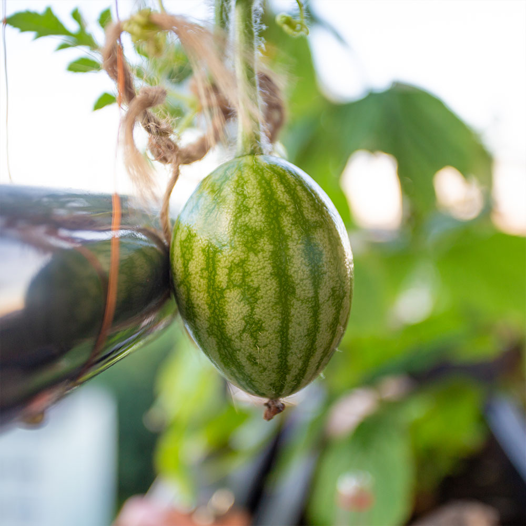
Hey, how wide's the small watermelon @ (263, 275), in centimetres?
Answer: ~4.0 cm
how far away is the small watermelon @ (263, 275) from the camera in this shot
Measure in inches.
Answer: ~6.4 in
